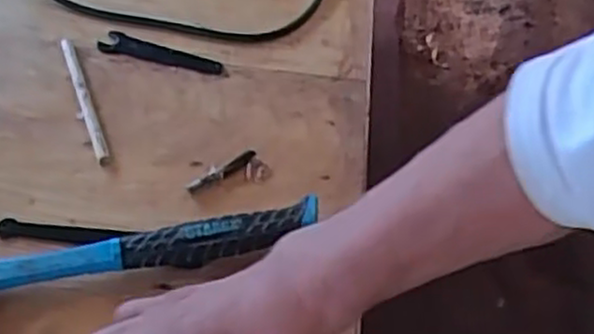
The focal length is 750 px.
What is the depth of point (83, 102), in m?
0.61
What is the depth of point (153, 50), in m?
0.66
